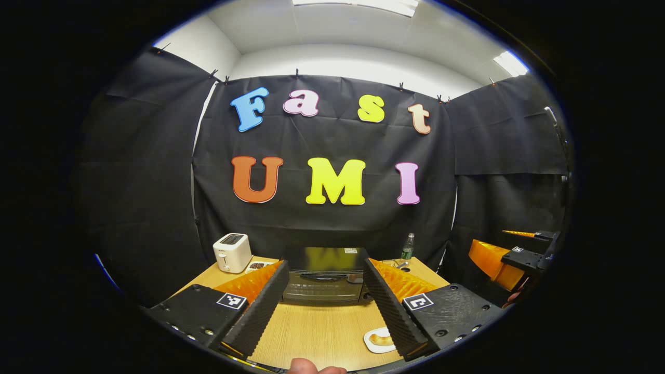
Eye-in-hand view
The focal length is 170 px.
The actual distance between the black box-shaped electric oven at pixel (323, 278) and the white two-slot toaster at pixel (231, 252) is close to 386 mm.
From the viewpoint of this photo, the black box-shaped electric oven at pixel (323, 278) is 393 mm away.
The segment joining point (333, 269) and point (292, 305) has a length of 214 mm.
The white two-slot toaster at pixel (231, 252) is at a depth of 518 mm.
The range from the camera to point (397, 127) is 902 mm.
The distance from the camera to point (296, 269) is 400 mm.
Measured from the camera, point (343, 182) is 879 mm away.
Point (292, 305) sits 397 mm from the camera.
